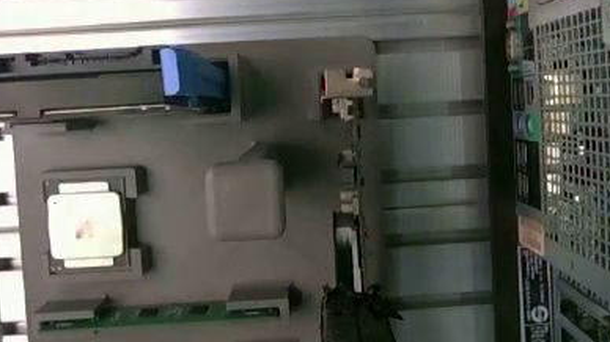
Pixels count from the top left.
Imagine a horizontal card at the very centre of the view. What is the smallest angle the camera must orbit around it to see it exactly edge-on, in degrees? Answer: about 84 deg
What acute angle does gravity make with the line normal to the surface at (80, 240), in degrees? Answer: about 3 deg
